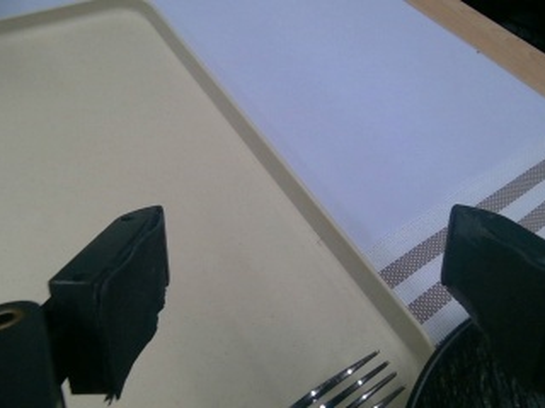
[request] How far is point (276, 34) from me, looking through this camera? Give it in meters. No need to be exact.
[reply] The estimated depth of point (276, 34) from the camera is 0.32 meters.
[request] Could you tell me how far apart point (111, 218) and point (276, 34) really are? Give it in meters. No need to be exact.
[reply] In the real scene, point (111, 218) and point (276, 34) are separated by 0.22 meters, point to point.
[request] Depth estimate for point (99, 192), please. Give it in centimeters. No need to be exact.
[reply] Point (99, 192) appears at a camera distance of 22 centimeters.
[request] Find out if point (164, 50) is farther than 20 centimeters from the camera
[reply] Yep
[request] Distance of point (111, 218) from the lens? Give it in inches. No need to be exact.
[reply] In camera coordinates, point (111, 218) has a depth of 8 inches.
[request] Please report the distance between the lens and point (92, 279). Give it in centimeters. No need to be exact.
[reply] The estimated depth of point (92, 279) from the camera is 6 centimeters.
